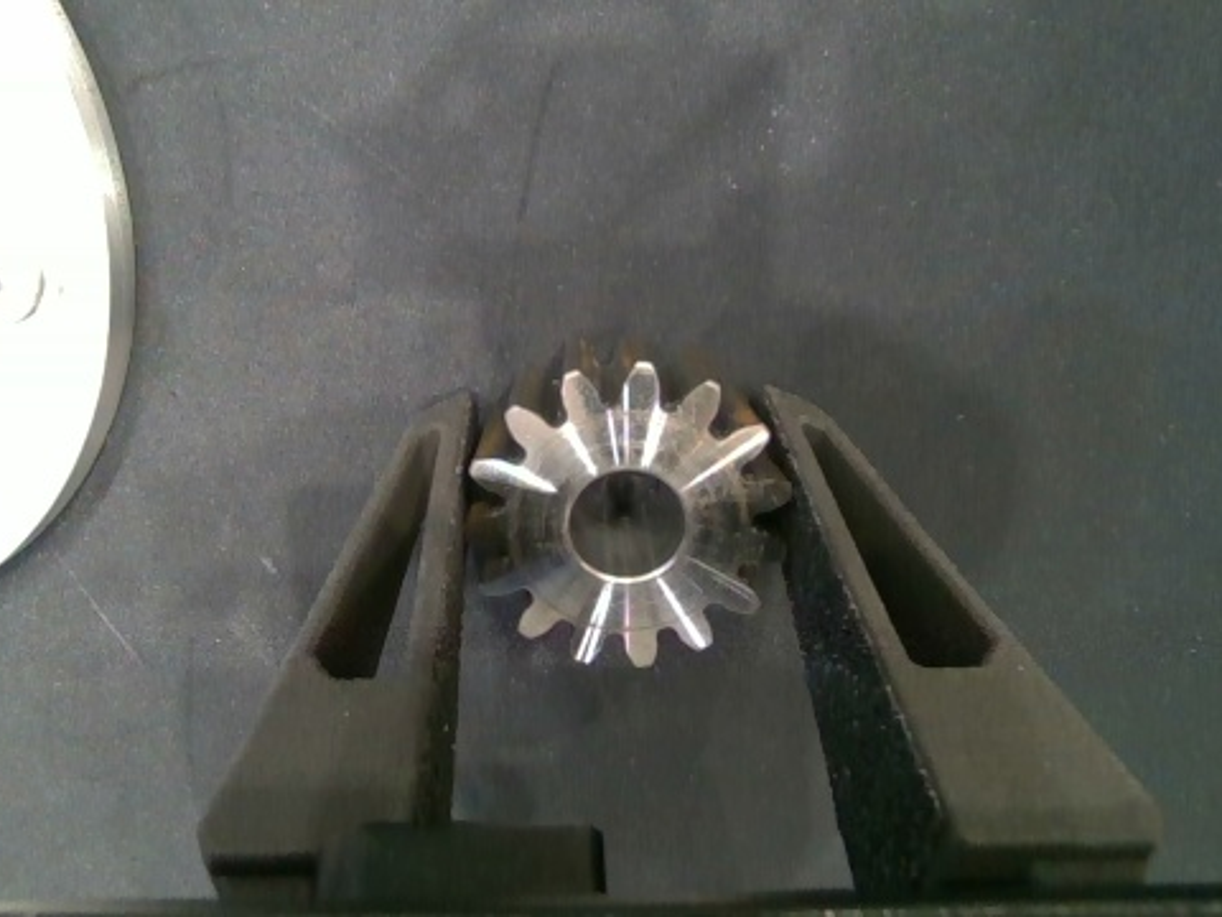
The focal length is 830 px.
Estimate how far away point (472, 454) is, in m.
0.11
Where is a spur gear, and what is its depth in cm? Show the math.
Location: (630, 495)
Endpoints: (621, 387), (646, 663)
Size in the image = sqrt((646 - 621)^2 + (663 - 387)^2) = 277 px
True size ≈ 3.8 cm
Distance from the camera = focal length * true size / size in the image = 830 * 3.8 / 277 = 11.4 cm
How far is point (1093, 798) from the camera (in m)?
0.06
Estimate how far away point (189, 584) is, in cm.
14.1
